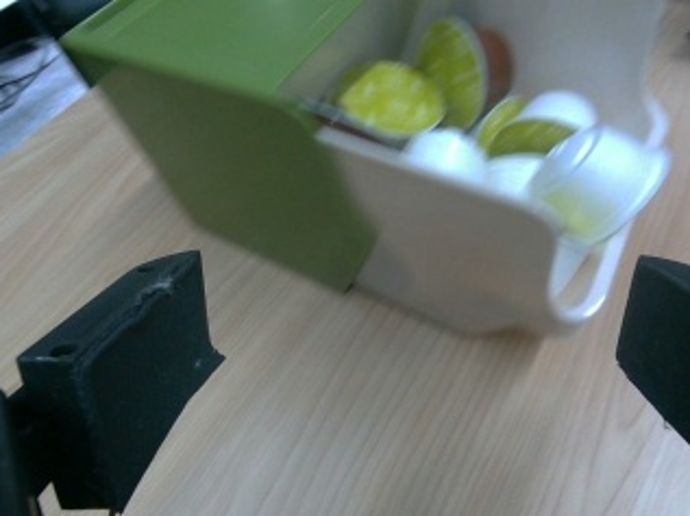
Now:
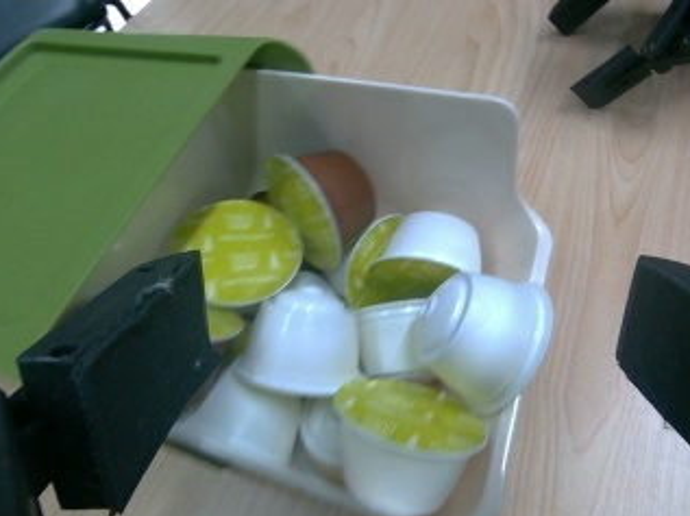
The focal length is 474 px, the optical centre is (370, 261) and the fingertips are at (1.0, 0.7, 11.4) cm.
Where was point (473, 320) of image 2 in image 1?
[594, 160]
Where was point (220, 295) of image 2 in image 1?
[379, 123]
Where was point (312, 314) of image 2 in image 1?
[453, 147]
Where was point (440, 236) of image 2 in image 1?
[568, 107]
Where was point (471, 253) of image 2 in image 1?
[592, 123]
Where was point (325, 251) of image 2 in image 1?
[464, 110]
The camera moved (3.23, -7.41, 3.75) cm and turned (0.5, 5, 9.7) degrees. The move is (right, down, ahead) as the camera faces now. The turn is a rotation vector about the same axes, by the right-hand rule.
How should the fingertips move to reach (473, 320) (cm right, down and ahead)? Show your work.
Same point in image 1: (594, 160)
Lens distortion: small
With the camera's turn undone = (594, 160) rotated by (-0.5, -5, -9.7) degrees = (526, 136)
Disparity in y = 136 − 320 = -184 px
Pixels from centre = 136 − 261 = -125 px
Depth = (focal length × move down − pixels from centre × move ahead) / disparity = (474 × (-7.41) − (-125) × 3.75) / (-184) = (-3512.34 − (-468.75)) / (-184) = -3043.59 / (-184) = 16.5 cm
Right of the camera = (x − centre x) × depth / focal length = (473 − 370) × 16.5 / 474 = 3.6 cm
Down from the camera = (y − centre y) × depth / focal length = (320 − 261) × 16.5 / 474 = 2.1 cm
From the fingertips = (right, down, depth) − fingertips = (3.6, 2.1, 16.5) − (1.0, 0.7, 11.4) = (2.6, 1.4, 5.1) cm
Between the fingers? no
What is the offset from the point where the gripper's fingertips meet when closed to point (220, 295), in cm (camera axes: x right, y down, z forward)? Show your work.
Same point in image 1: (379, 123)
Lens distortion: small
With the camera's turn undone = (379, 123) rotated by (-0.5, -5, -9.7) degrees = (315, 131)
Disparity in y = 131 − 295 = -164 px
Pixels from centre = 131 − 261 = -130 px
Depth = (focal length × move down − pixels from centre × move ahead) / disparity = (474 × (-7.41) − (-130) × 3.75) / (-164) = (-3512.34 − (-487.5)) / (-164) = -3024.84 / (-164) = 18.4 cm
Right of the camera = (x − centre x) × depth / focal length = (220 − 370) × 18.4 / 474 = -5.8 cm
Down from the camera = (y − centre y) × depth / focal length = (295 − 261) × 18.4 / 474 = 1.3 cm
From the fingertips = (right, down, depth) − fingertips = (-5.8, 1.3, 18.4) − (1.0, 0.7, 11.4) = (-6.8, 0.6, 7.0) cm
Between the fingers? no
